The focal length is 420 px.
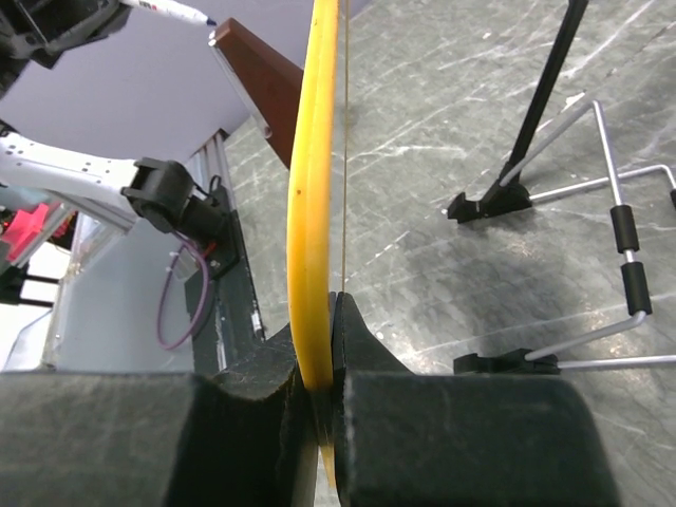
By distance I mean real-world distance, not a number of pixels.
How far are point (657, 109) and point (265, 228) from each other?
1.547ft

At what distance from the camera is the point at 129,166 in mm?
577

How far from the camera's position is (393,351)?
38.9 cm

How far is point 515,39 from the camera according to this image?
48.5cm

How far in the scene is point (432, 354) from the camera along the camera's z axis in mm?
364

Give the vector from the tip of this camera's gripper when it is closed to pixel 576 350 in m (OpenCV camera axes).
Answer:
(0.173, 0.054, 0.151)

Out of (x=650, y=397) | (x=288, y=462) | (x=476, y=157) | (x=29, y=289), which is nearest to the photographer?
(x=288, y=462)

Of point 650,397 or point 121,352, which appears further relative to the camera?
point 121,352

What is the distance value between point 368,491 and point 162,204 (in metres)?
0.594

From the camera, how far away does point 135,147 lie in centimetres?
84.2

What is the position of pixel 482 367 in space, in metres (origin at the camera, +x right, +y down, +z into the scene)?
(0.098, 0.084, 0.299)

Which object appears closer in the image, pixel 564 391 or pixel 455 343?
pixel 564 391

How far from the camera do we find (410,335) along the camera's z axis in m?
0.386

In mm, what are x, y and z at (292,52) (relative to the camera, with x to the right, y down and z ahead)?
(-106, -388, 806)

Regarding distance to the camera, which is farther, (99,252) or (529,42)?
(99,252)

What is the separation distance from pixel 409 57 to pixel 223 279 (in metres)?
0.420

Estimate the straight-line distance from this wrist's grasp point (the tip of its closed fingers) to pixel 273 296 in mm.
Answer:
392

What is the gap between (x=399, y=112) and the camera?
0.551m

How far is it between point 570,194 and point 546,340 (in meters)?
0.131

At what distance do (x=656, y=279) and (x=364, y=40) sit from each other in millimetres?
582

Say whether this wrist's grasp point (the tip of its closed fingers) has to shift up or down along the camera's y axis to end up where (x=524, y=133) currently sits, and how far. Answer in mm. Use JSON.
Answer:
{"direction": "up", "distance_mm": 121}

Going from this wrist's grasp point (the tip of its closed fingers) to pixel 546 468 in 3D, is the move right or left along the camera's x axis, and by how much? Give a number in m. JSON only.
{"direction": "right", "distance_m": 0.020}

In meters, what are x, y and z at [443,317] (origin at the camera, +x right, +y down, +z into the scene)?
(0.088, 0.060, 0.375)

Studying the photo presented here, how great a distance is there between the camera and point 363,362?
0.084 m

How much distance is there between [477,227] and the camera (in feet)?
1.303

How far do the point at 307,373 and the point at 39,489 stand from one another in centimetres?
5.2

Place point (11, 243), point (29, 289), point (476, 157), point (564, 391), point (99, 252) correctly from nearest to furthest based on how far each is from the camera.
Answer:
point (564, 391) → point (476, 157) → point (99, 252) → point (11, 243) → point (29, 289)
